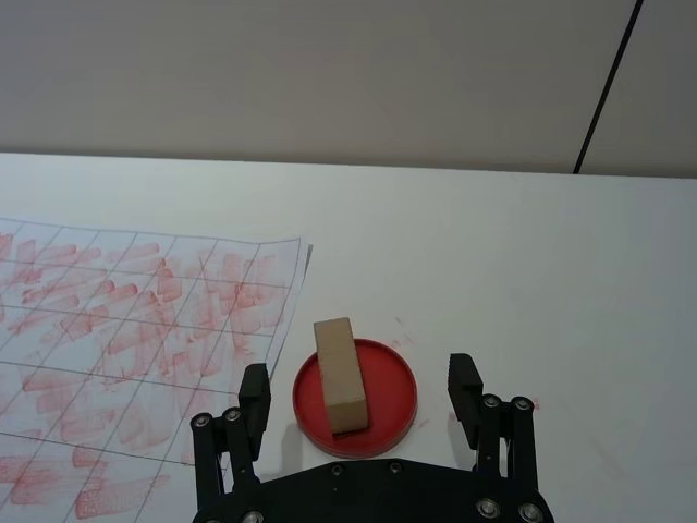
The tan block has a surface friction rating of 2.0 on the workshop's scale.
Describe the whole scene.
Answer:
A white table stands against a plain pale wall, with a sheet of grid-lined paper covered in red smears on the left. Near the middle, a tan rectangular block sits on a round red dish. The open black fingers of a gripper reach in from the bottom edge, one on either side of the dish.
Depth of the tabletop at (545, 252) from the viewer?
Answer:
Around 293 millimetres.
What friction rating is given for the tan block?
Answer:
The tan block's friction rating is 2.0.
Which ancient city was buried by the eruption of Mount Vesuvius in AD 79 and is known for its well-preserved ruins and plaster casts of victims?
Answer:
The city was Pompeii.
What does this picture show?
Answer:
A black two-fingered gripper is poised over a white table, where a tan block rests on a round red dish beside a sheet of paper covered in red marks.
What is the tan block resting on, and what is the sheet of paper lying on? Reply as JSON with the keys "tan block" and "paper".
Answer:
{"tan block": "on the round red dish", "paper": "on the white table"}
